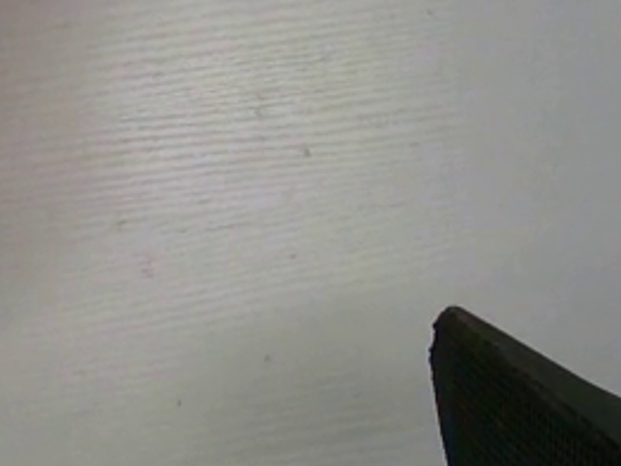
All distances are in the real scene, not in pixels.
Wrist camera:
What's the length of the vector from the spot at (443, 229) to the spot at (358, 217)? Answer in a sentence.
The segment joining the spot at (443, 229) and the spot at (358, 217) has a length of 3.2cm.

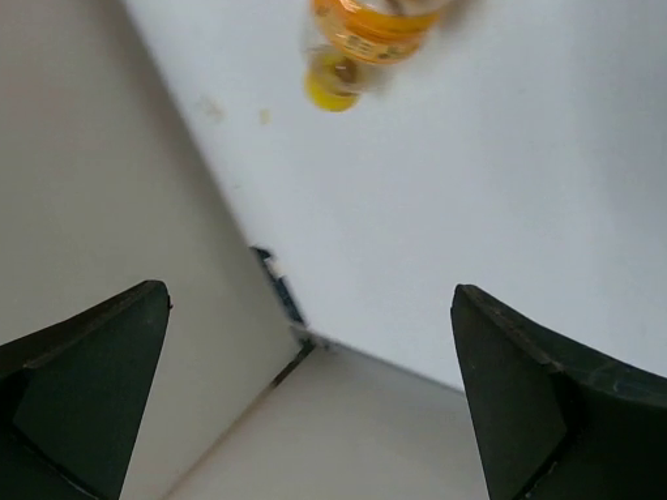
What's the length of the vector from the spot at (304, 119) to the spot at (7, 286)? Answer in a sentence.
The segment joining the spot at (304, 119) and the spot at (7, 286) has a length of 27.6cm.

